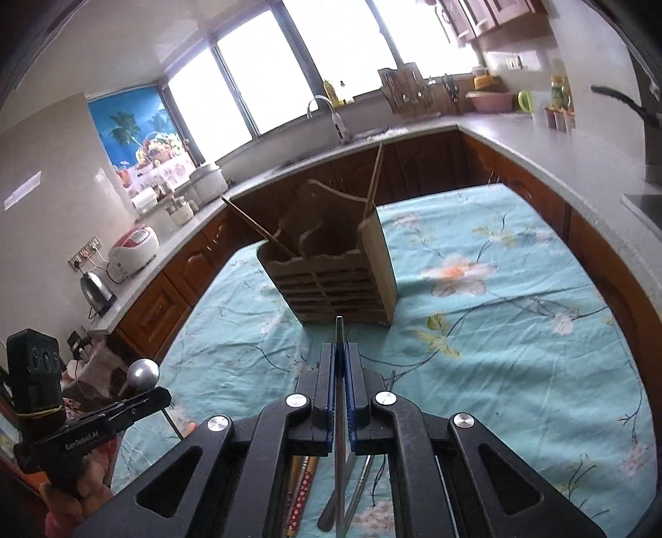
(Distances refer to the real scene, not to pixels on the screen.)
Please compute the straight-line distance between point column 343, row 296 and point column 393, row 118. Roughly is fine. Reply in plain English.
The 3D distance between point column 343, row 296 and point column 393, row 118 comes to 1.56 metres.
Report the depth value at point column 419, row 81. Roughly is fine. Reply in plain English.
Point column 419, row 81 has a depth from the camera of 1.05 metres.
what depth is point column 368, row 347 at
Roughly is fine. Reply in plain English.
Point column 368, row 347 appears at a camera distance of 0.29 metres.
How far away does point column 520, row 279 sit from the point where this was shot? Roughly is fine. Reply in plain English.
As far as I can tell, point column 520, row 279 is 0.26 metres from the camera.
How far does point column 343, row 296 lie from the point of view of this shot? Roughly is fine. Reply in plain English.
Looking through the camera, point column 343, row 296 is about 0.29 metres away.
